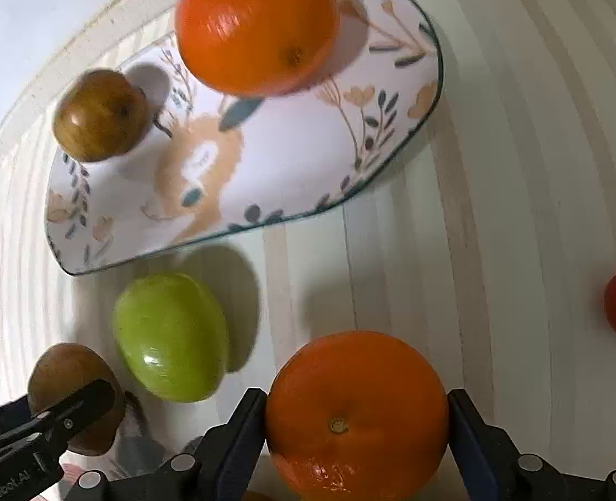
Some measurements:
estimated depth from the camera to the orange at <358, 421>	8.2 cm
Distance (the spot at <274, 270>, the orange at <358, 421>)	9.0 cm
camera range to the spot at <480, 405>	11.9 cm
